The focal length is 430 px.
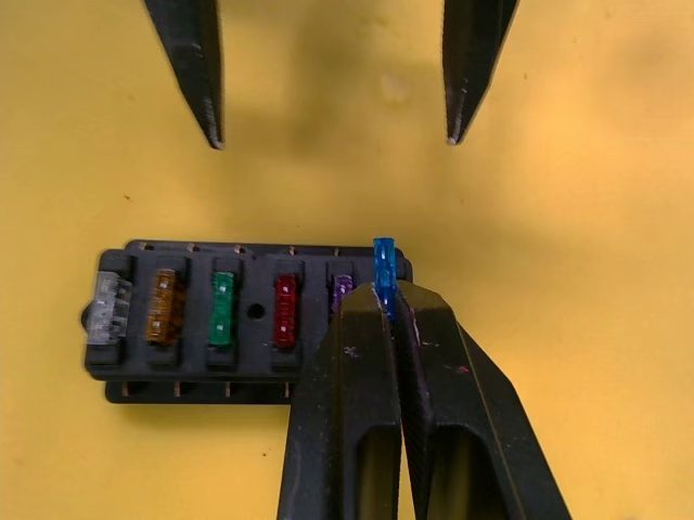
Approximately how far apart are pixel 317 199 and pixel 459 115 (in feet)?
0.195

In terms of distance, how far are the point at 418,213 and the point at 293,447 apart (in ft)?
0.374

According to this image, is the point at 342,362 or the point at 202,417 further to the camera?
the point at 202,417

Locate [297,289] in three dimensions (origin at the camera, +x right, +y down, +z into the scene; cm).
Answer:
(-1.4, 1.0, 12.3)

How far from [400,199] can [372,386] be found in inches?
4.21

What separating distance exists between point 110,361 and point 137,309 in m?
0.015

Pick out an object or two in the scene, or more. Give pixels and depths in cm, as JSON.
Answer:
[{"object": "blue fuse", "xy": [383, 263], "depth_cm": 10.1}]

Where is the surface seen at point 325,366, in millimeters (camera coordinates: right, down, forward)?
(-3, 18, 68)

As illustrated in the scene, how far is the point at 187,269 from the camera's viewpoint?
0.122 metres

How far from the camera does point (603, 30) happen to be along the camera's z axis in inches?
7.39

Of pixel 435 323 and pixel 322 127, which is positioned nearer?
pixel 435 323

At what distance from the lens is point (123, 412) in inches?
5.14

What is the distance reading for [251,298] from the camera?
0.399ft

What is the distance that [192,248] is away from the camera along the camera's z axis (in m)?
0.127

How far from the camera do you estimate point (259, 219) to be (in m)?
0.151

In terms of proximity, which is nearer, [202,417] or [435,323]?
[435,323]

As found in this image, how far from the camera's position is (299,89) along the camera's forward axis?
16.8 centimetres

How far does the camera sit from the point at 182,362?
11.4 centimetres
